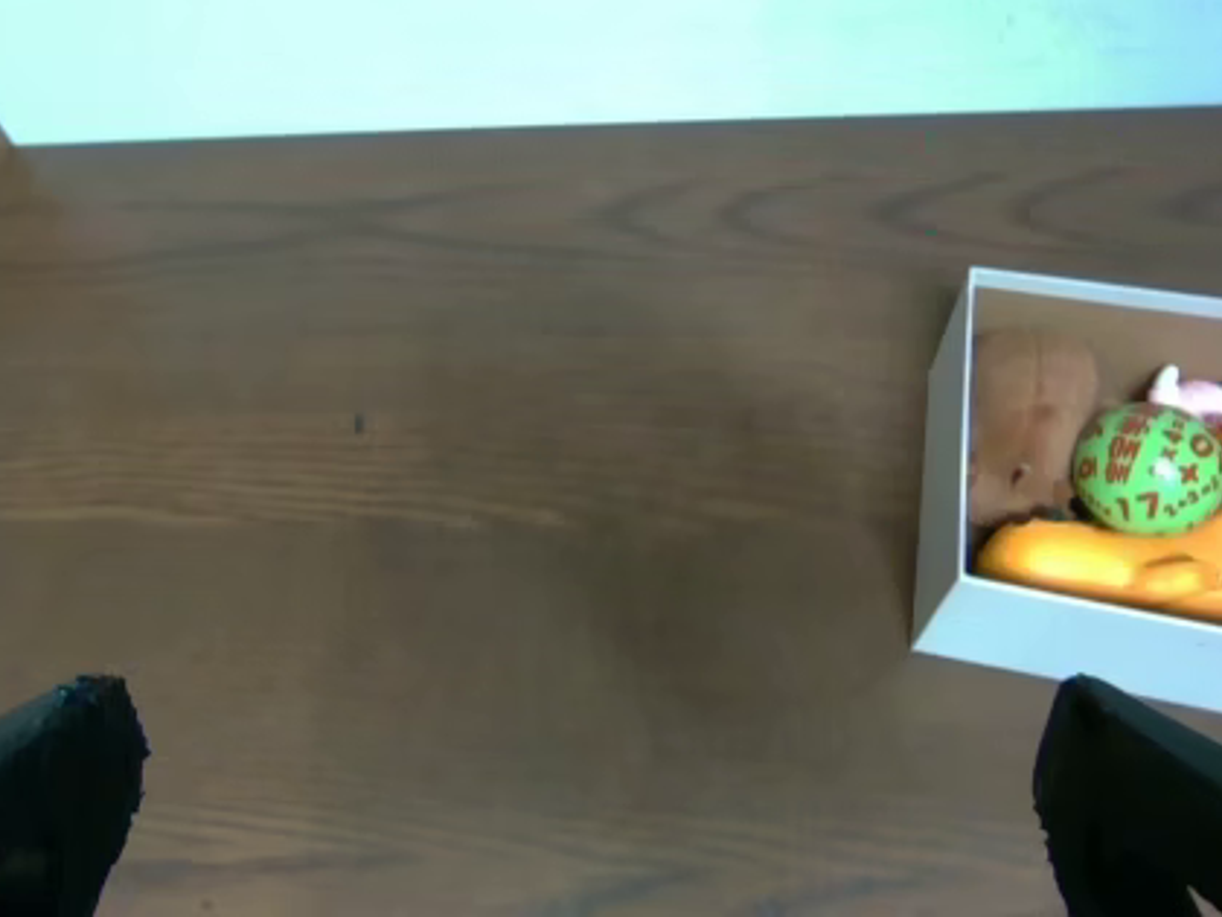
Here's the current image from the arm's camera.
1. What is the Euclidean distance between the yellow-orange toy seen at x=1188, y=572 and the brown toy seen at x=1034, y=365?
Estimated: 12.1 centimetres.
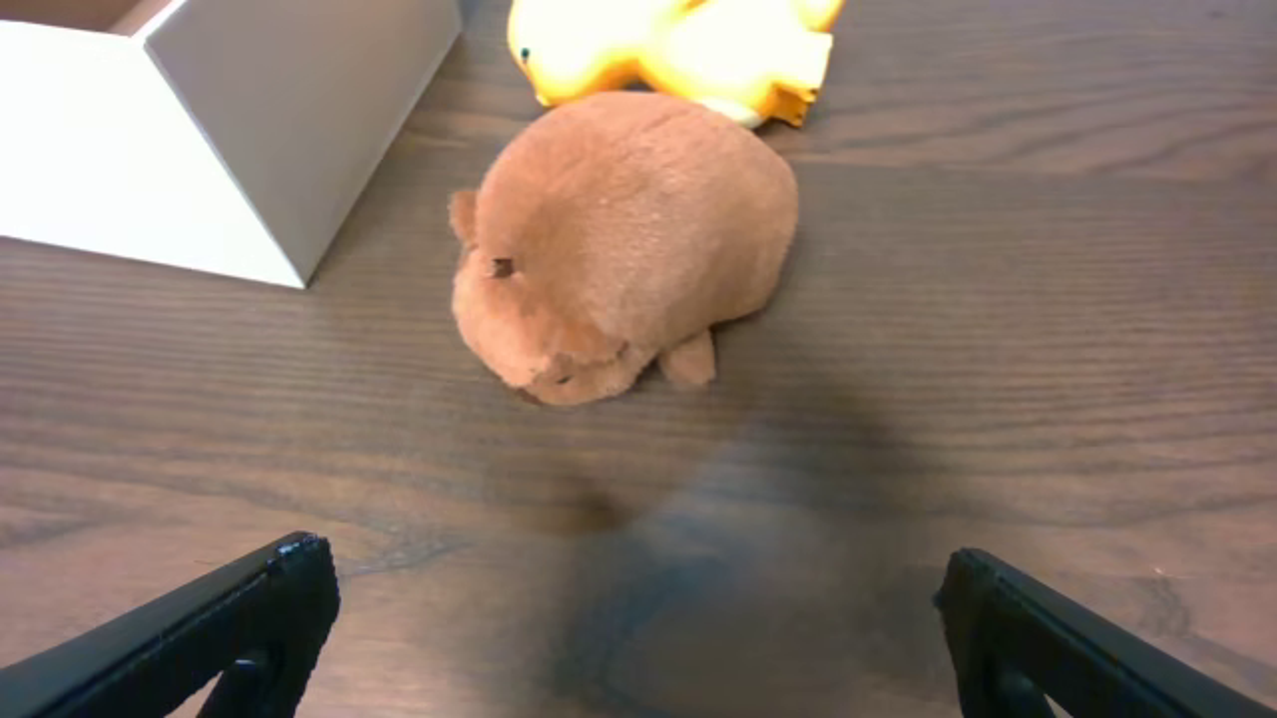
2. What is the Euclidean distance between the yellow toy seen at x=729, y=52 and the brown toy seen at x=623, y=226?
Estimated: 12.6 centimetres.
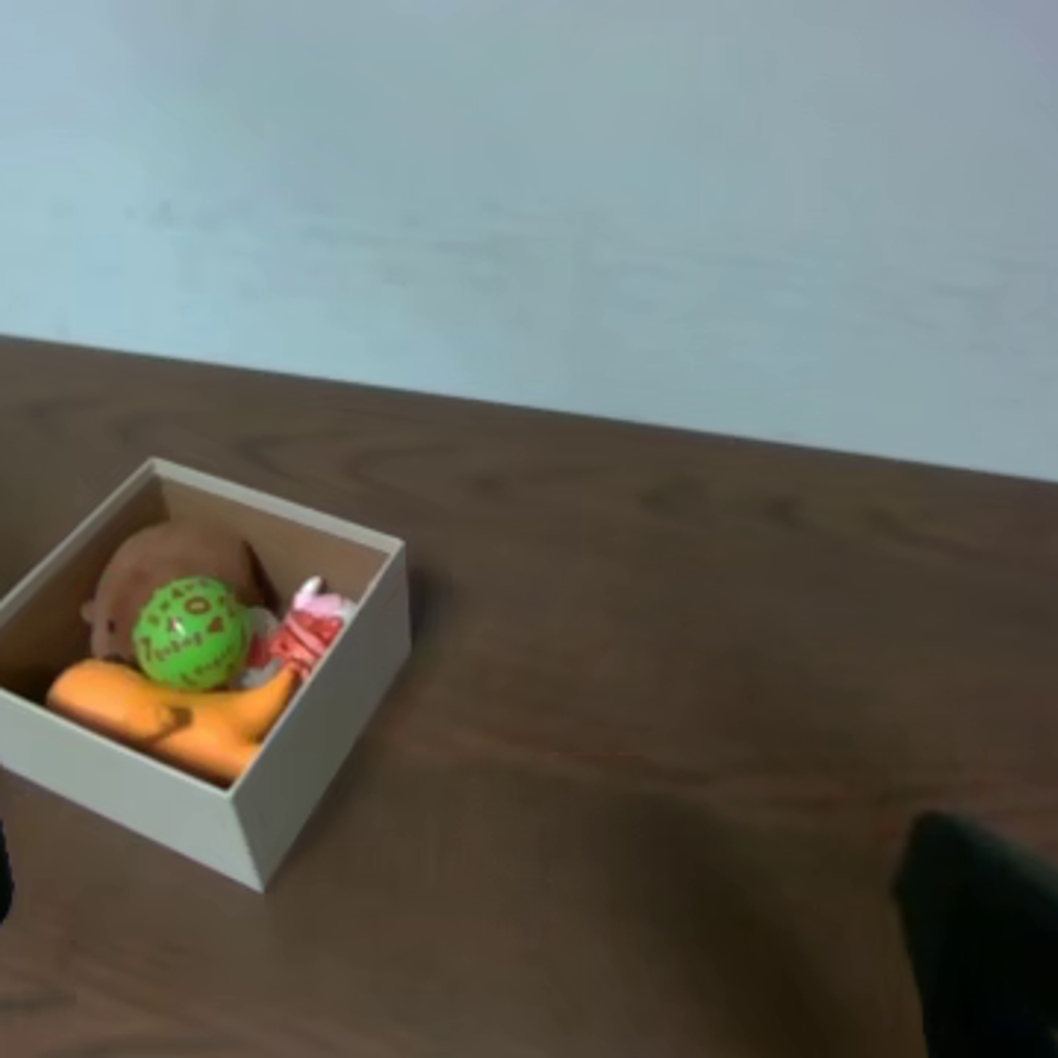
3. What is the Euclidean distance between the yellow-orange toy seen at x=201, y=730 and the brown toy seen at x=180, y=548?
Estimated: 12.3 centimetres.
